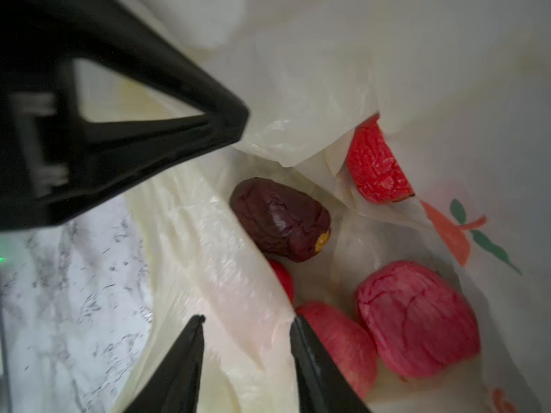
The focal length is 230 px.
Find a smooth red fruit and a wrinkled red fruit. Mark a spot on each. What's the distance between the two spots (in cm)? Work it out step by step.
Smooth red fruit: at (380, 179), depth: about 17.0 cm
Wrinkled red fruit: at (419, 319), depth: about 13.8 cm
Offset across the image: about 8.1 cm
Depth offset = 17.0 - 13.8 = 3.2 cm
Total distance = sqrt(offset across the image^2 + depth offset^2) = sqrt(8.1^2 + 3.2^2) = 8.7 cm
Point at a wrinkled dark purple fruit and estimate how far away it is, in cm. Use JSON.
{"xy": [284, 220], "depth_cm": 16.9}
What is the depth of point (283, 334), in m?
0.142
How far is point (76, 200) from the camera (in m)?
0.069
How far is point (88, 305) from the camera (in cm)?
24.3
